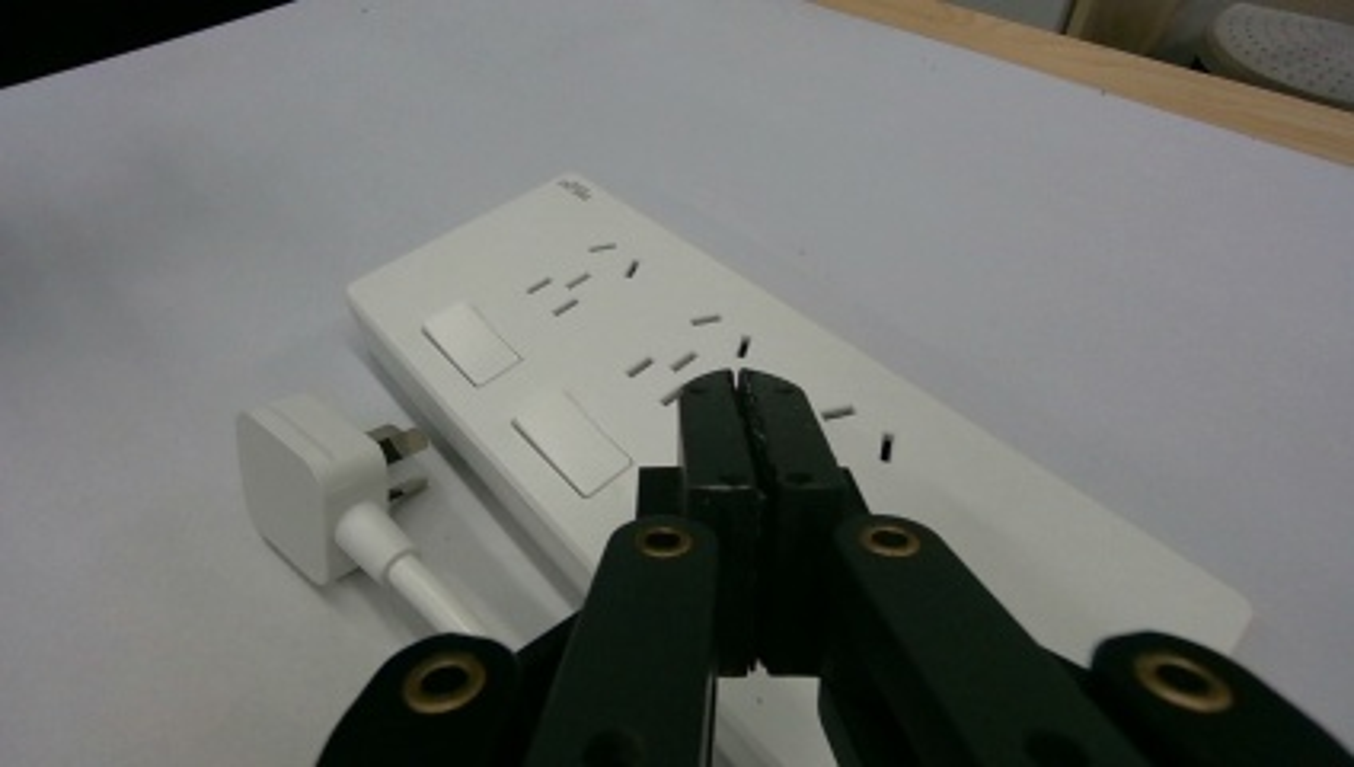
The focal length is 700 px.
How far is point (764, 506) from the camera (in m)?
0.077
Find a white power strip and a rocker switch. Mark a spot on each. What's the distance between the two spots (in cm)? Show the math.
White power strip: at (1023, 512), depth: about 14.1 cm
Rocker switch: at (573, 439), depth: about 15.8 cm
Offset across the image: about 9.5 cm
Depth offset = 15.8 - 14.1 = 1.7 cm
Total distance = sqrt(offset across the image^2 + depth offset^2) = sqrt(9.5^2 + 1.7^2) = 9.7 cm
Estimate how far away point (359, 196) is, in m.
0.274
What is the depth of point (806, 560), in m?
0.076
